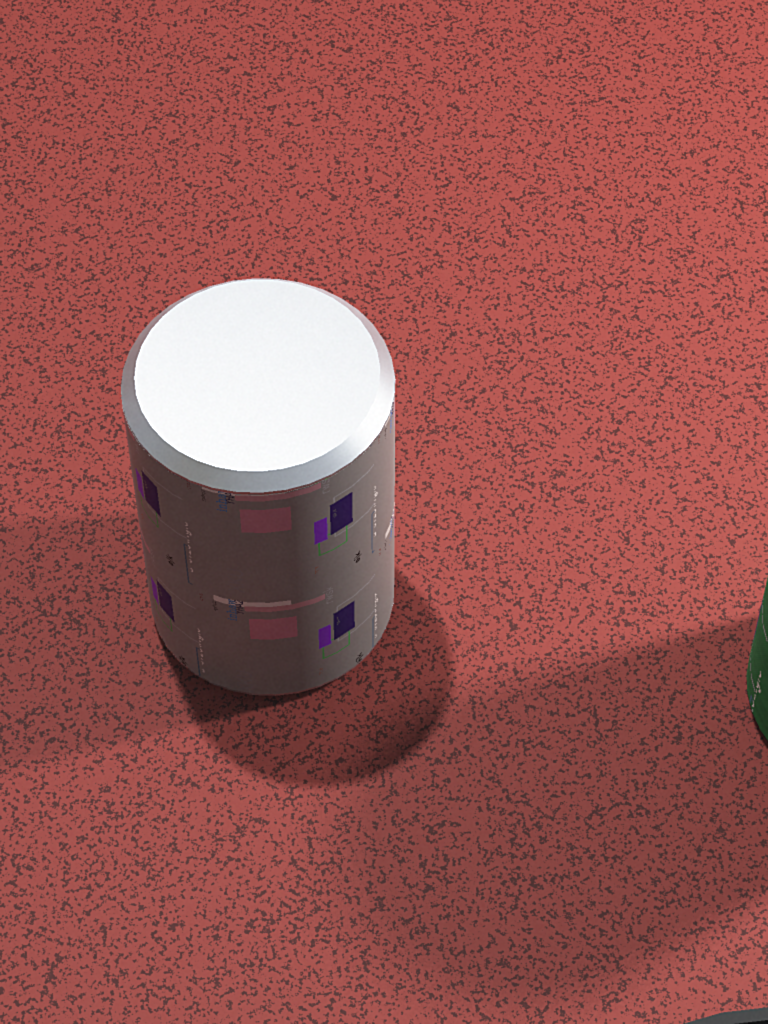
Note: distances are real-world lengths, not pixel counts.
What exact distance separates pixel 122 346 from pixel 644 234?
0.597 feet

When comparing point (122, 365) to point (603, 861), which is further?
point (122, 365)

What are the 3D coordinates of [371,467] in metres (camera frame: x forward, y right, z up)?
(0.651, -0.003, 0.012)

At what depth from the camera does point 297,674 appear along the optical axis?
70.8 cm

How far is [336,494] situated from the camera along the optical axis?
0.645 m

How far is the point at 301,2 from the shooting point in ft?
2.935

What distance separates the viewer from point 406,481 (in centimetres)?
76.7

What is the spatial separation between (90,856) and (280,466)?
0.446ft

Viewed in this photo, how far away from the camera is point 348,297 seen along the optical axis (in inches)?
31.94

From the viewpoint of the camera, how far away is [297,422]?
64.2 cm

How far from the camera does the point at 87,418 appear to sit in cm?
78.2

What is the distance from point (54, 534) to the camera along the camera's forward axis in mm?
755

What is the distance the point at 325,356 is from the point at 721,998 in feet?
0.677

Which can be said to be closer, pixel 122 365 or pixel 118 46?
pixel 122 365

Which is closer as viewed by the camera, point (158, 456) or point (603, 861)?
point (158, 456)

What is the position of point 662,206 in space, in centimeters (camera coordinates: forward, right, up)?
(83.5, 9.6, 10.5)

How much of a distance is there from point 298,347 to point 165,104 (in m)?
0.237

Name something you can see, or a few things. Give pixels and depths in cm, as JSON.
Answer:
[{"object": "can", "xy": [264, 482], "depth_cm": 63.3}]
